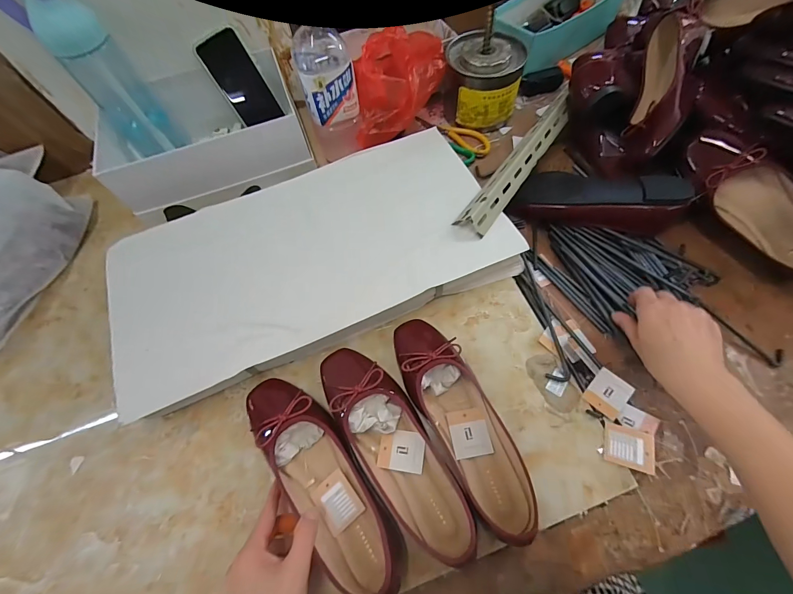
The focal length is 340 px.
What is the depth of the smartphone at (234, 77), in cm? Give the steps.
Opposite edges: (210, 35), (266, 122)
Real size across the view ≈ 17.5 cm
Size in the image = √((266 - 210)² + (122 - 35)²) = 103 px
Distance = focal length · real size / size in the image = 340 · 17.5 / 103 = 57.8 cm
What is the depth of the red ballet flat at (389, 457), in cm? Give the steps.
Opposite edges: (338, 349), (463, 565)
Real size across the view ≈ 27.3 cm
Size in the image = √((463 - 338)² + (565 - 349)²) = 250 px
Distance = focal length · real size / size in the image = 340 · 27.3 / 250 = 37.1 cm
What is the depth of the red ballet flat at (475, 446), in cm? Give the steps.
Opposite edges: (406, 322), (532, 542)
Real size across the view ≈ 28.7 cm
Size in the image = √((532 - 406)² + (542 - 322)²) = 254 px
Distance = focal length · real size / size in the image = 340 · 28.7 / 254 = 38.4 cm
